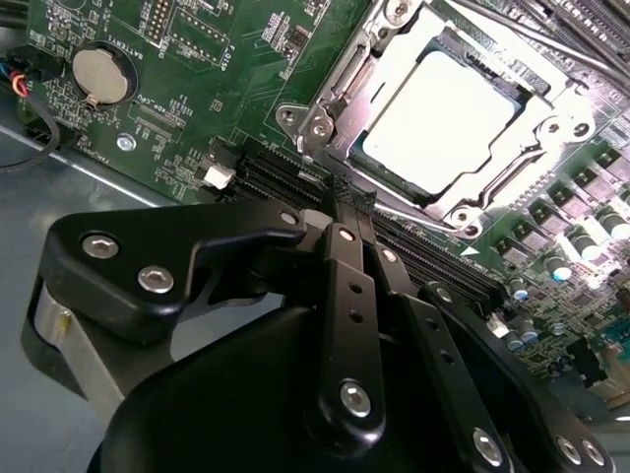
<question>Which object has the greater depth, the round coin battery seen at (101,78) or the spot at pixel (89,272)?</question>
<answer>That would be the round coin battery seen at (101,78).</answer>
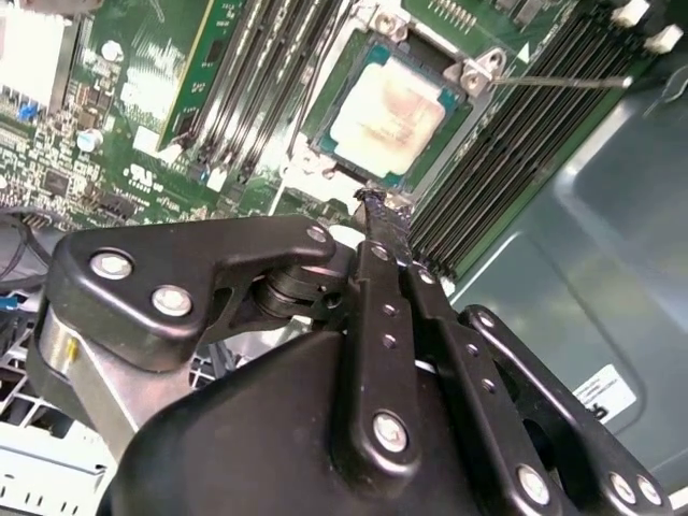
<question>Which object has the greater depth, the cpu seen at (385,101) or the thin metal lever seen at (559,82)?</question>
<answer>That would be the cpu.</answer>
